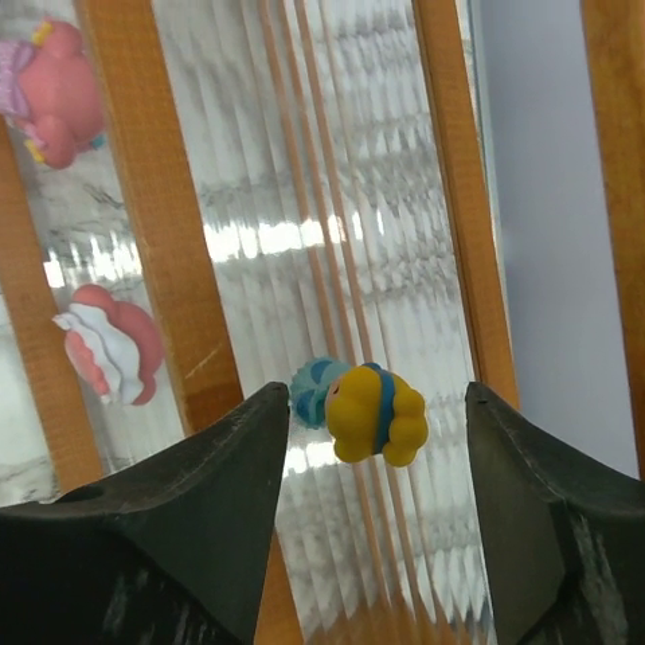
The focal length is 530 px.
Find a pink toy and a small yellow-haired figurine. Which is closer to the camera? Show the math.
Pink toy: at (46, 90), depth ≈ 21.2 cm
Small yellow-haired figurine: at (374, 415), depth ≈ 15.4 cm
Comparison: 15.4 < 21.2
Closer: small yellow-haired figurine
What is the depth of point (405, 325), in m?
0.404
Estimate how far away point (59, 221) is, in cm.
27.6
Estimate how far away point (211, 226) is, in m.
0.320
